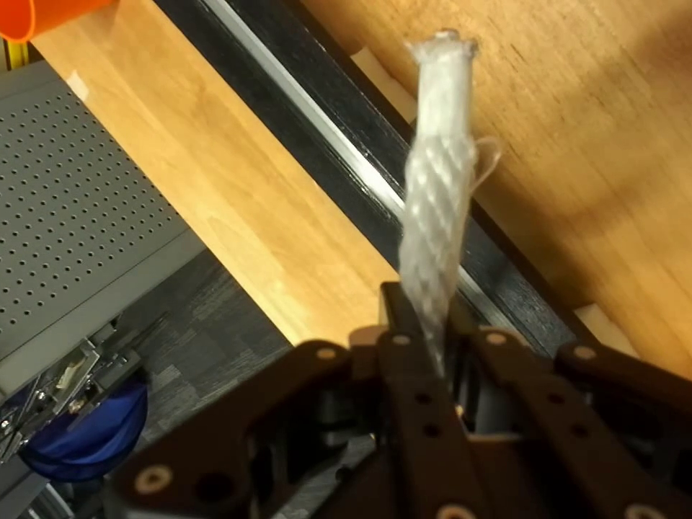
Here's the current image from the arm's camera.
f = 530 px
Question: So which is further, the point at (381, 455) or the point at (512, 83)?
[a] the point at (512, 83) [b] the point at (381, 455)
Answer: a

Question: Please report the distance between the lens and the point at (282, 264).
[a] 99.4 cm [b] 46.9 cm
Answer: b

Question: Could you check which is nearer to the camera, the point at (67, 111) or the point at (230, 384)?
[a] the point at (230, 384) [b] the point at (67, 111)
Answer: b

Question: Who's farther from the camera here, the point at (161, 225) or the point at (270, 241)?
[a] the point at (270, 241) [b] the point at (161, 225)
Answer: b

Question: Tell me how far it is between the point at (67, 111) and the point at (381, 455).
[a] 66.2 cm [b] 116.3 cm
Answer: b

